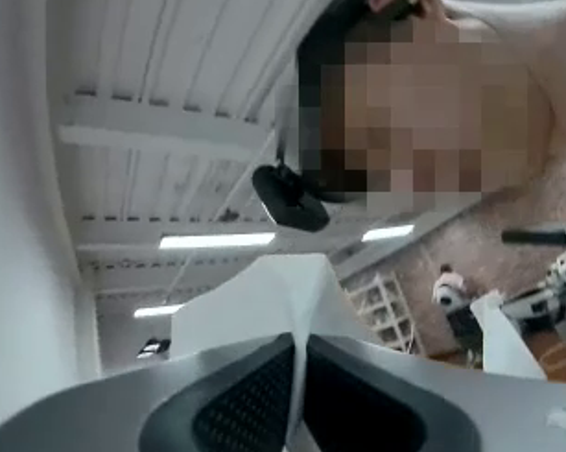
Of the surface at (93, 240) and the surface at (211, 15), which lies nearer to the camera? The surface at (211, 15).
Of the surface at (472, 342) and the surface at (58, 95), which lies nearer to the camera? The surface at (58, 95).
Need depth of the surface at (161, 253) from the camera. 4.00 m.
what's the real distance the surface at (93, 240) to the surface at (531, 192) 6.02 m.
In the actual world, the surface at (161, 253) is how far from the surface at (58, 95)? 3.05 m.
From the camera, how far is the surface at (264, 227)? 3.96 m.
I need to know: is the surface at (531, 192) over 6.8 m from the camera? No.
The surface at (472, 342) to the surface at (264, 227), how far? 3.23 m.
